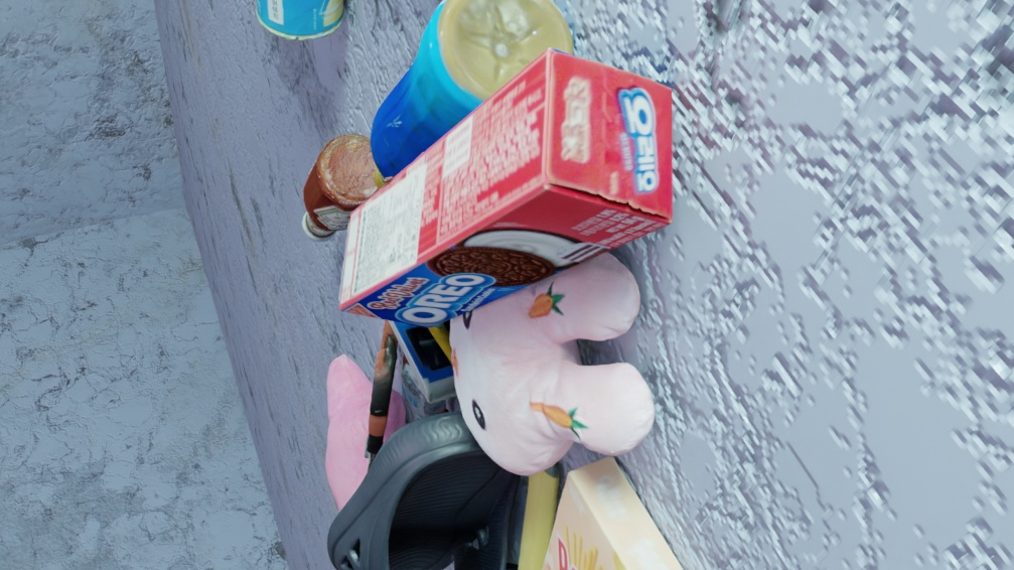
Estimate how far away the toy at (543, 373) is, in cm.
44.7
